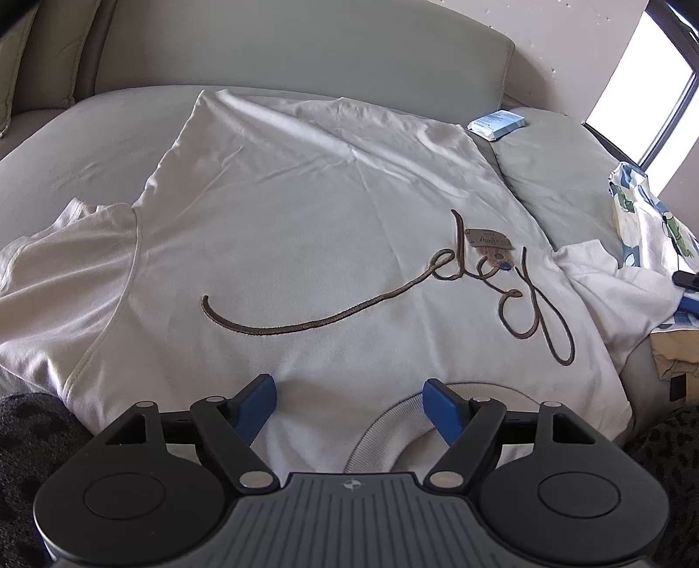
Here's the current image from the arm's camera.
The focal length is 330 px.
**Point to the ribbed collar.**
(393, 419)

